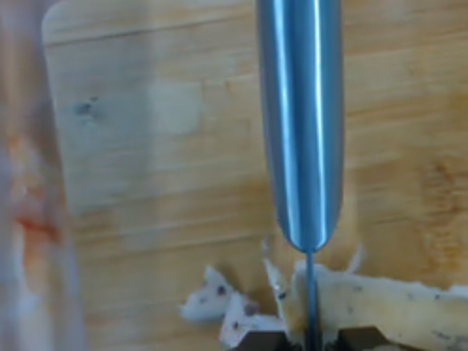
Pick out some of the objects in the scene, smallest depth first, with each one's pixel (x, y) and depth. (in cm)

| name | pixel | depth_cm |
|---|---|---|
| white food scrap | [242, 316] | 30.8 |
| white food scrap | [210, 302] | 30.9 |

